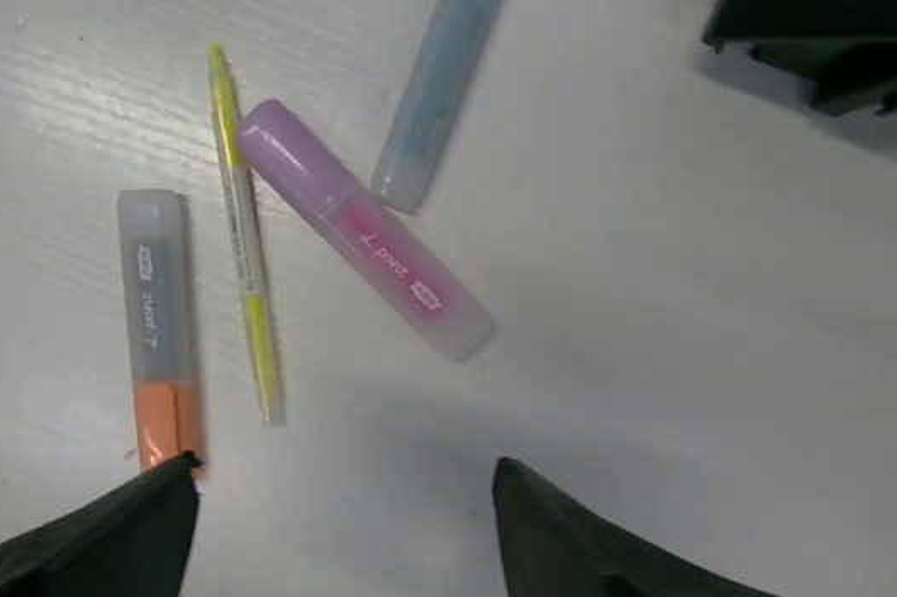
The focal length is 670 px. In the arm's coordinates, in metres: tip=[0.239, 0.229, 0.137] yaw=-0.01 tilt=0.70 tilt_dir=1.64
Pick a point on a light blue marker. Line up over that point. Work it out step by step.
Light blue marker: pixel (431, 89)
Going straight down, the gripper lands at: (376, 385)
Error right in the image: about 0.021 m
Error up in the image: about 0.109 m
Image right, in the arm's axes = (cos(yaw), sin(yaw)) = (cos(-0.01), sin(-0.01)) = (1.000, -0.010)
Image up, in the arm's axes = (-sin(yaw), cos(yaw)) = (0.010, 1.000)
Move = error right * image right + error up * image up = 0.021 * (1.000, -0.010) + 0.109 * (0.010, 1.000) = (0.022, 0.109) m
New position = tip + move = (0.239, 0.229) + (0.022, 0.109) = (0.261, 0.338) m
Length of the move = sqrt(0.022^2 + 0.109^2) = 0.111 m
Lined up to begin with (within 0.02 m)? 0.111 >= 0.02, so no
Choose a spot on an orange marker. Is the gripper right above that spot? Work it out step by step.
Orange marker: pixel (158, 334)
Going straight down, the gripper lands at: (376, 385)
Error right in the image: about -0.083 m
Error up in the image: about 0.021 m
Image right, in the arm's axes = (cos(yaw), sin(yaw)) = (cos(-0.01), sin(-0.01)) = (1.000, -0.010)
Image up, in the arm's axes = (-sin(yaw), cos(yaw)) = (0.010, 1.000)
Move = error right * image right + error up * image up = -0.083 * (1.000, -0.010) + 0.021 * (0.010, 1.000) = (-0.083, 0.022) m
New position = tip + move = (0.239, 0.229) + (-0.083, 0.022) = (0.156, 0.251) m
Length of the move = sqrt((-0.083)^2 + 0.022^2) = 0.086 m
Lined up (within 0.02 m)? 0.086 >= 0.02, so no
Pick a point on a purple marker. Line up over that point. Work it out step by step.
Purple marker: pixel (363, 231)
Going straight down, the gripper lands at: (376, 385)
Error right in the image: about -0.004 m
Error up in the image: about 0.059 m
Image right, in the arm's axes = (cos(yaw), sin(yaw)) = (cos(-0.01), sin(-0.01)) = (1.000, -0.010)
Image up, in the arm's axes = (-sin(yaw), cos(yaw)) = (0.010, 1.000)
Move = error right * image right + error up * image up = -0.004 * (1.000, -0.010) + 0.059 * (0.010, 1.000) = (-0.003, 0.059) m
New position = tip + move = (0.239, 0.229) + (-0.003, 0.059) = (0.236, 0.288) m
Length of the move = sqrt((-0.003)^2 + 0.059^2) = 0.059 m
Lined up to begin with (within 0.02 m)? 0.059 >= 0.02, so no
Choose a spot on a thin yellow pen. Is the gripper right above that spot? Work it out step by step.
Thin yellow pen: pixel (243, 258)
Going straight down, the gripper lands at: (376, 385)
Error right in the image: about -0.051 m
Error up in the image: about 0.050 m
Image right, in the arm's axes = (cos(yaw), sin(yaw)) = (cos(-0.01), sin(-0.01)) = (1.000, -0.010)
Image up, in the arm's axes = (-sin(yaw), cos(yaw)) = (0.010, 1.000)
Move = error right * image right + error up * image up = -0.051 * (1.000, -0.010) + 0.050 * (0.010, 1.000) = (-0.050, 0.051) m
New position = tip + move = (0.239, 0.229) + (-0.050, 0.051) = (0.189, 0.280) m
Length of the move = sqrt((-0.050)^2 + 0.051^2) = 0.071 m
Lined up (within 0.02 m)? 0.071 >= 0.02, so no
